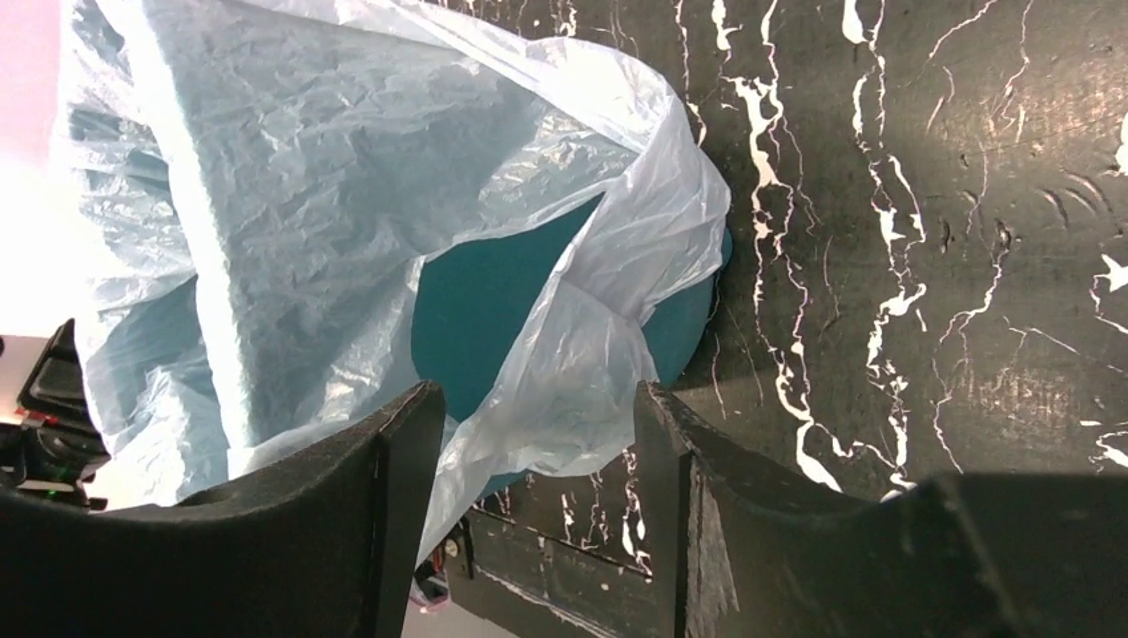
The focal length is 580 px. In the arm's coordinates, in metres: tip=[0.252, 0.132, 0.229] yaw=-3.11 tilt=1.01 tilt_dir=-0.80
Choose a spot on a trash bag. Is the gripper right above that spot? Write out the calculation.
Trash bag: at (307, 140)
Going straight down, the gripper lands at: (534, 393)
Error right in the image ≈ -0.040 m
Error up in the image ≈ 0.063 m
Image right, in the arm's axes = (cos(yaw), sin(yaw)) = (cos(-3.11), sin(-3.11)) = (-1.000, -0.032)
Image up, in the arm's axes = (-sin(yaw), cos(yaw)) = (0.032, -1.000)
Move = error right · image right + error up · image up = -0.040 · (-1.000, -0.032) + 0.063 · (0.032, -1.000) = (0.042, -0.062) m
Goal = tip + move = (0.252, 0.132) + (0.042, -0.062) = (0.294, 0.070) m
Length of the move = √(0.042² + (-0.062)²) = 0.075 m
Lined up (within 0.02 m)? 0.075 ≥ 0.02, so no
